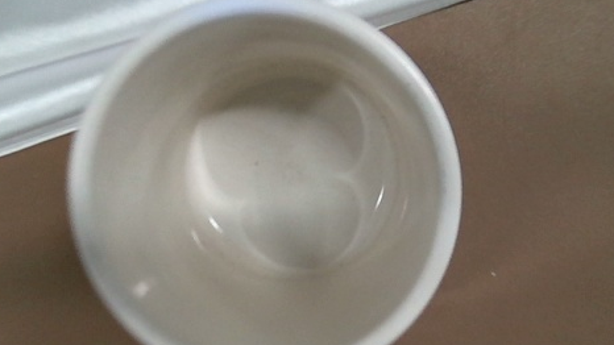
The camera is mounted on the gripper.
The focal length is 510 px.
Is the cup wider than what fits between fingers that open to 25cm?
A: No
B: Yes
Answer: A
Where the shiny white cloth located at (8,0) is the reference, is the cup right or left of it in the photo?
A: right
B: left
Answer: A
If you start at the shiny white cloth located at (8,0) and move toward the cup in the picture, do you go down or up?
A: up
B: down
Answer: B
